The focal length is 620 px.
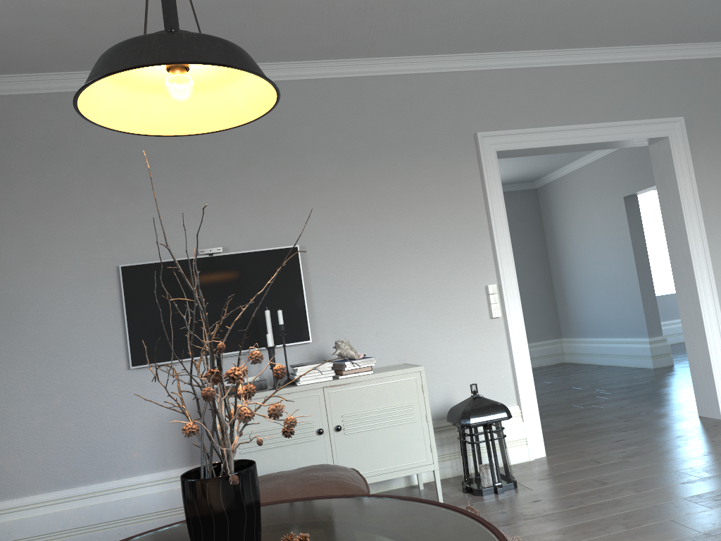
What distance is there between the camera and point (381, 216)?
13.3 feet

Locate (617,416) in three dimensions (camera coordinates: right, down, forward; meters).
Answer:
(2.06, 1.21, 5.01)

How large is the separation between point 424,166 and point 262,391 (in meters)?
1.84

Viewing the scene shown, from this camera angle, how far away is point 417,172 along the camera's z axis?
4.16m

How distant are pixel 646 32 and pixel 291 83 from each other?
248cm

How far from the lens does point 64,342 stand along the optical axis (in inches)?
141

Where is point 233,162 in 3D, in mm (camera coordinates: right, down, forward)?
(-794, -650, 3902)

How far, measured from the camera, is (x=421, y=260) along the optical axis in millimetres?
4089

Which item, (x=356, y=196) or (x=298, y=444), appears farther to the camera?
(x=356, y=196)

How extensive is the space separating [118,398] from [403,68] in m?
2.74

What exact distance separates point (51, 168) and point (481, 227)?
271cm

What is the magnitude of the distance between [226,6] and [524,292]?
23.2 feet

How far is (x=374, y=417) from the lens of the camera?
339cm

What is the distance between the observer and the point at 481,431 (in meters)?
3.52

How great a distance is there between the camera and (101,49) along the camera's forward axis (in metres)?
3.46

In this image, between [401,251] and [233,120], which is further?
[401,251]

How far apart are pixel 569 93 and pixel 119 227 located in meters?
3.19

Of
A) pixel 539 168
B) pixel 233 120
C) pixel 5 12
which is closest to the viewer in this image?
pixel 233 120

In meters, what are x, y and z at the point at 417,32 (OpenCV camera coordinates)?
(0.35, -1.43, 3.81)

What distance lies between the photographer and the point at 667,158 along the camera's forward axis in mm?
4632

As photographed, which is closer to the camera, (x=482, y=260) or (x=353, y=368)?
(x=353, y=368)

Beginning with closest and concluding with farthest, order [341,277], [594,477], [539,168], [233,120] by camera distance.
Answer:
1. [233,120]
2. [594,477]
3. [341,277]
4. [539,168]

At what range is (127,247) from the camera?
12.2 ft
